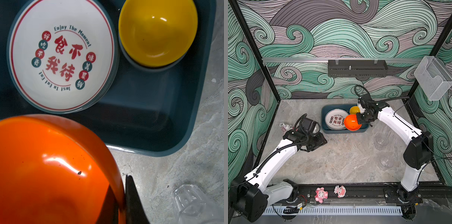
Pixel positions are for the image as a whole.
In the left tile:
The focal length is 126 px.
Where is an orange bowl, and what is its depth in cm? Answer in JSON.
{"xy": [37, 170], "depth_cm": 11.4}
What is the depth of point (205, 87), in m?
0.240
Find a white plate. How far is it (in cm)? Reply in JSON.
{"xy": [61, 56], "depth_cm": 23.3}
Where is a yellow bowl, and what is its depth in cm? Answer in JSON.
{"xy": [158, 32], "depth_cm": 20.2}
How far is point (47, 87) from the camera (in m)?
0.236
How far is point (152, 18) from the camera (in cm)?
19.6
